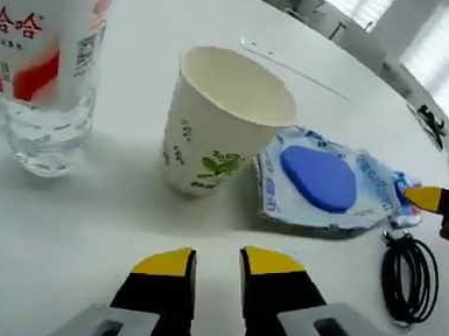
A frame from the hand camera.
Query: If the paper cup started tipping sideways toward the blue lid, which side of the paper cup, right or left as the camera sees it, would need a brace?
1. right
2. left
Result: 1
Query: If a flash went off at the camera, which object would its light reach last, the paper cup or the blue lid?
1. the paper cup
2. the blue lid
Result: 2
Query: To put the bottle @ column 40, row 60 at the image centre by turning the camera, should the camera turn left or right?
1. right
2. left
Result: 2
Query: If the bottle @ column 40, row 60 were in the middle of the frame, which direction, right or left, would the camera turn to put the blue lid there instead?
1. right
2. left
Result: 1
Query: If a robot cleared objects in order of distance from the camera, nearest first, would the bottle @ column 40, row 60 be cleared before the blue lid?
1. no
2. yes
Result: 2
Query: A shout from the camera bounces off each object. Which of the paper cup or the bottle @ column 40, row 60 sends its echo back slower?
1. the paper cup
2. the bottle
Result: 1
